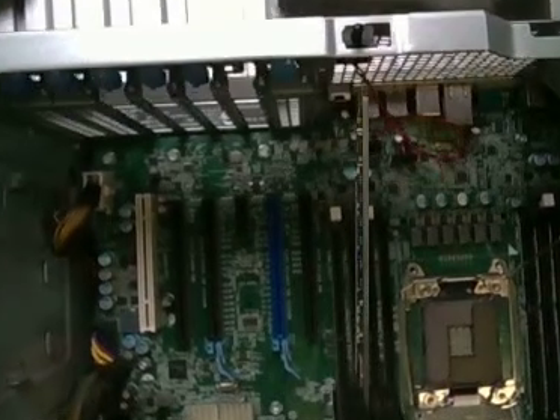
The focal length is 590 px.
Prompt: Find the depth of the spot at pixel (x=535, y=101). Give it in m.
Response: 0.359m

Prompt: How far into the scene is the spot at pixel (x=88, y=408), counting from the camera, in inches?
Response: 12.2in

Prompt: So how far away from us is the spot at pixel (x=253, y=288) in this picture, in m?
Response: 0.388m

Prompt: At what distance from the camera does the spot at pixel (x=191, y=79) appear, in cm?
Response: 27.4cm

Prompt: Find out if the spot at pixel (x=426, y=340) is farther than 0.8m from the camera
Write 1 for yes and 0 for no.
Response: 0

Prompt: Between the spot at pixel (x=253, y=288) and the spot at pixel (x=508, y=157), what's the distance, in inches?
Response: 7.4in

